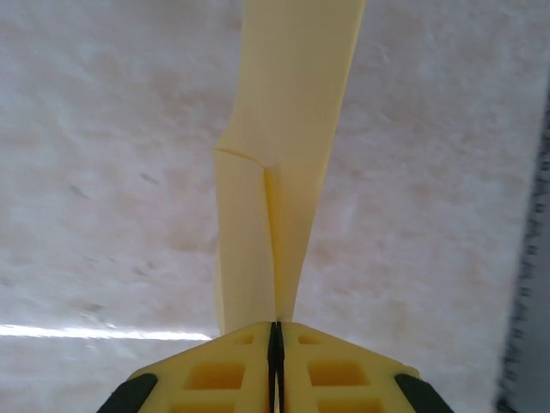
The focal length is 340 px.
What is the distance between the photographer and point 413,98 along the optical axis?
1.158 ft

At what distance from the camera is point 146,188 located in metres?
0.27

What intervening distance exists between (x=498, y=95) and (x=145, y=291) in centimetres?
43.5

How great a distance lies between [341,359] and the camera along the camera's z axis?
70 mm

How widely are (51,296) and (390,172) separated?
0.32 m

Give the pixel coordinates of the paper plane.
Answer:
[288,145]

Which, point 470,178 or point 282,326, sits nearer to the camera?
point 282,326

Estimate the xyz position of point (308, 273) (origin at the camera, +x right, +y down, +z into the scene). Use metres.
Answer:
(0.031, 0.060, 0.324)

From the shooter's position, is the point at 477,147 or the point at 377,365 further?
the point at 477,147

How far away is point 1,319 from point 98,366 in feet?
0.26

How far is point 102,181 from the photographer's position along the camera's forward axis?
0.858 feet

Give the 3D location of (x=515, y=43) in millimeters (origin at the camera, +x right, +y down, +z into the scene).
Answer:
(285, -198, 396)

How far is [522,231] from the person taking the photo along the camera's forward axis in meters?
0.42

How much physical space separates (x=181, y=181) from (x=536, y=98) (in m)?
0.44

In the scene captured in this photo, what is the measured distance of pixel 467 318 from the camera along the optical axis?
0.40 m

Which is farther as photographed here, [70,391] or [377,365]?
[70,391]

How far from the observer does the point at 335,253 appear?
333 mm

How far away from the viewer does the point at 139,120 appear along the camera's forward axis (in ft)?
0.88
